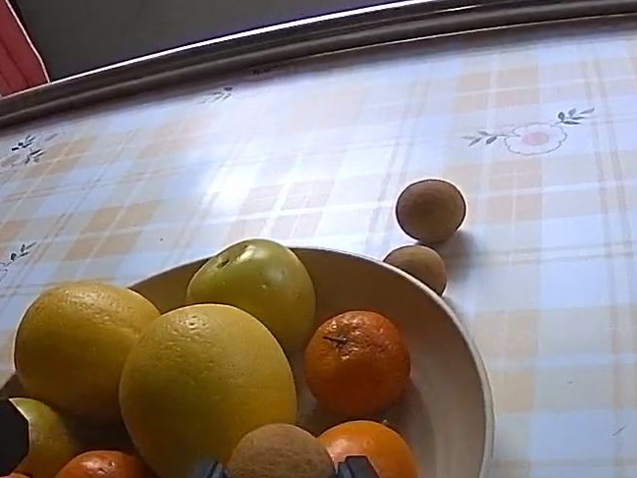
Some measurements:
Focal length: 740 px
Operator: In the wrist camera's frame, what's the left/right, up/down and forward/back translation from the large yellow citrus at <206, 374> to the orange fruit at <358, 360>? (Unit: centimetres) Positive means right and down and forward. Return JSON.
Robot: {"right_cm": 4.6, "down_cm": -0.2, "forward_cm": 2.2}
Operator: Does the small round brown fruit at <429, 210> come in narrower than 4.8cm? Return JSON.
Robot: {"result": true}
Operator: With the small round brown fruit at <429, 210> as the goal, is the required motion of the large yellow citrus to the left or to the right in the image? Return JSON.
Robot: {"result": "right"}
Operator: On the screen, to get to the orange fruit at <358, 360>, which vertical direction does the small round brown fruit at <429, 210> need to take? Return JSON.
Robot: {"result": "down"}
